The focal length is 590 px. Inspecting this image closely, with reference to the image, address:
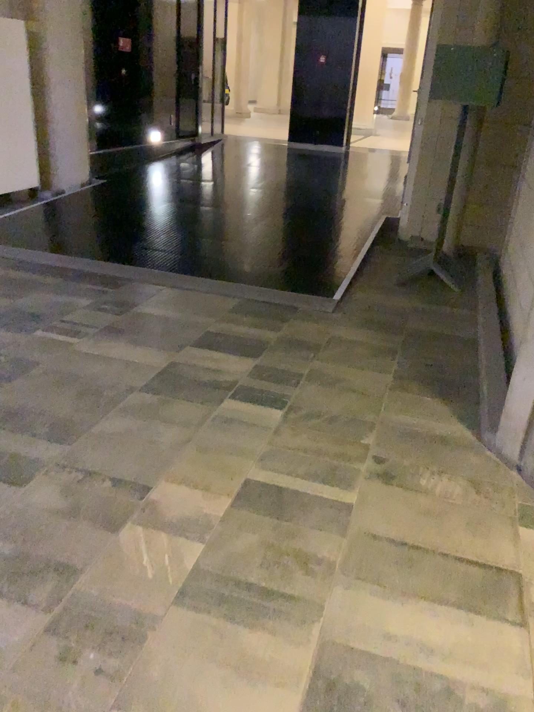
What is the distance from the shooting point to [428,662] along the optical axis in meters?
1.68

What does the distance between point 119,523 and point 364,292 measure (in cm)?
309

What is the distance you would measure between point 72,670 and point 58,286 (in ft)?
10.9

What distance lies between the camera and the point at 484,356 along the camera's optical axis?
3.54 meters

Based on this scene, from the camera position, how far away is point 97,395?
9.74ft

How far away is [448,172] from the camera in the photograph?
15.6 ft

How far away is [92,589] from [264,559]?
0.56m

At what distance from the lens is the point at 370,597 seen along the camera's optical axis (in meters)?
1.88

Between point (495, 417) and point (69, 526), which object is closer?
point (69, 526)

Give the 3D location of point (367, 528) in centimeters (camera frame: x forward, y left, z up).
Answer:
(218, -37, -66)

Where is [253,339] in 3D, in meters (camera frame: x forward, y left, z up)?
(3.74, 0.08, 0.06)

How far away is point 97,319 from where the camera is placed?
388 cm

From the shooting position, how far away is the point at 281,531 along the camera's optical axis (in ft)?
7.01

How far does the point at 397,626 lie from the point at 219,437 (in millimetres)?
1165

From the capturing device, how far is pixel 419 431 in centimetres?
283

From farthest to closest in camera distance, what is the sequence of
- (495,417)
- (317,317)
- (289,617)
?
1. (317,317)
2. (495,417)
3. (289,617)

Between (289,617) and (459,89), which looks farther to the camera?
(459,89)

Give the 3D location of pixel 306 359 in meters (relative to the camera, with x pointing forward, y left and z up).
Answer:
(3.52, -0.24, -0.06)

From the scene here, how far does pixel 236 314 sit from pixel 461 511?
224 centimetres

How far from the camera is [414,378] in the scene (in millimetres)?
3359

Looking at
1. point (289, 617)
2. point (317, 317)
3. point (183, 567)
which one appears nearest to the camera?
point (289, 617)

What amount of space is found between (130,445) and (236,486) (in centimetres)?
54
